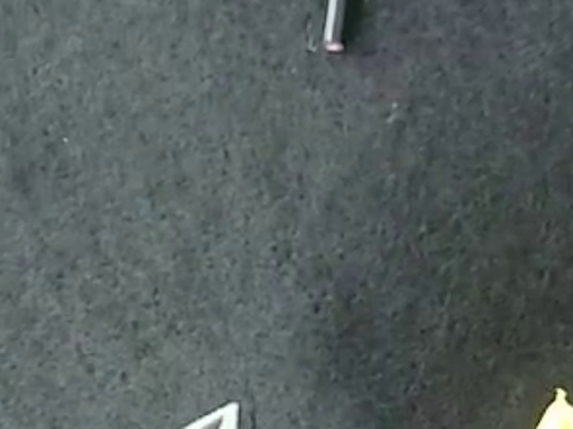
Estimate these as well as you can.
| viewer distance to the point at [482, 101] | 13.2 centimeters |
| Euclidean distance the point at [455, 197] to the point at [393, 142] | 1.3 centimeters |
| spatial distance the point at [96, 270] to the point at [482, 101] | 6.9 centimeters |
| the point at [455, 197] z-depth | 13.3 centimeters |
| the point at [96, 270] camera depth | 15.0 centimeters |
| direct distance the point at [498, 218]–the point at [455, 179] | 0.9 centimeters |
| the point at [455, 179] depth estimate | 13.3 centimeters |
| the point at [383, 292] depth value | 13.6 centimeters |
